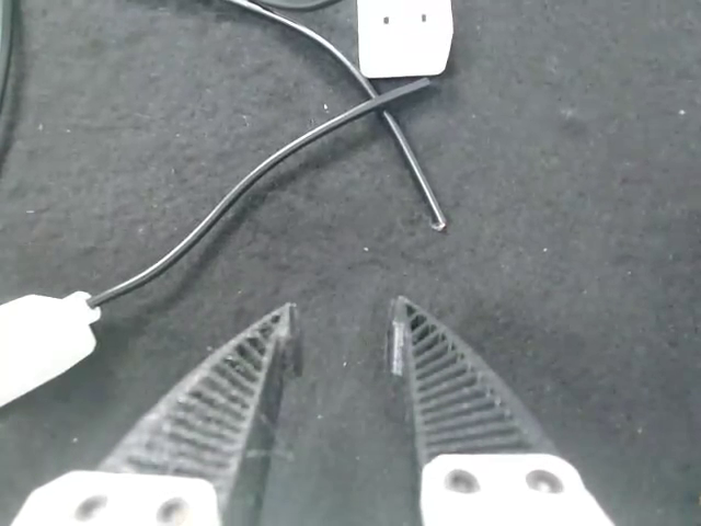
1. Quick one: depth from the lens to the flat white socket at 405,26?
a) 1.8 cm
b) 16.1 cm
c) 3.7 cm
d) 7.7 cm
b
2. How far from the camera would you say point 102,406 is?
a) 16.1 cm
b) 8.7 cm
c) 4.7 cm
a
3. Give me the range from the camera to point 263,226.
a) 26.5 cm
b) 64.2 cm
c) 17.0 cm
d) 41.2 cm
c
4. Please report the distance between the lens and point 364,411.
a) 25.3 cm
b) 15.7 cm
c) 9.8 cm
b
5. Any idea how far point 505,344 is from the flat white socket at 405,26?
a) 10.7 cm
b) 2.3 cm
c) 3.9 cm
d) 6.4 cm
a
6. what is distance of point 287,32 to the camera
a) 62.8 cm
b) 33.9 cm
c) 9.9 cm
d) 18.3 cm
d
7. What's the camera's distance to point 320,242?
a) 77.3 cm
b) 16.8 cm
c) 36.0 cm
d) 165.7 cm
b
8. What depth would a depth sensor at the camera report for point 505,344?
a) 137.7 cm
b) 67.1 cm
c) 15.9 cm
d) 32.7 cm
c
